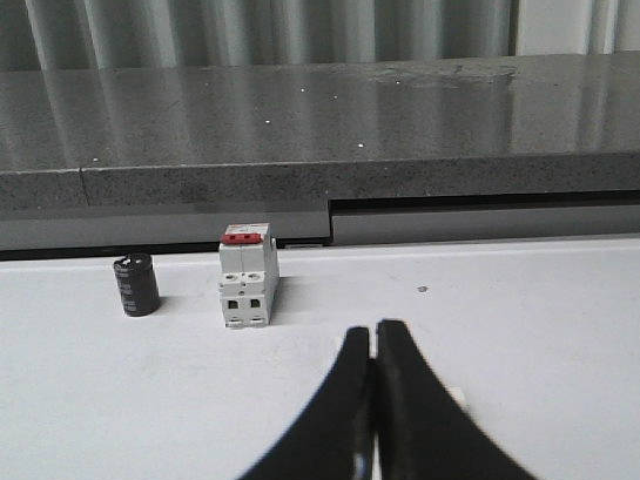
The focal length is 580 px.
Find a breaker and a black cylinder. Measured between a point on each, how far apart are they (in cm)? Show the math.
Breaker: pixel (248, 281), depth ≈ 45.4 cm
Black cylinder: pixel (136, 283), depth ≈ 47.4 cm
Difference in the image plane ≈ 9.5 cm
Depth difference = 47.4 - 45.4 = 2.0 cm
Straight-line distance = √(difference in the image plane² + depth difference²) = √(9.5² + 2.0²) = 9.7 cm
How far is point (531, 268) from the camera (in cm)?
54.5
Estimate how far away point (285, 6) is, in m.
1.082
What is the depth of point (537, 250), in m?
0.576
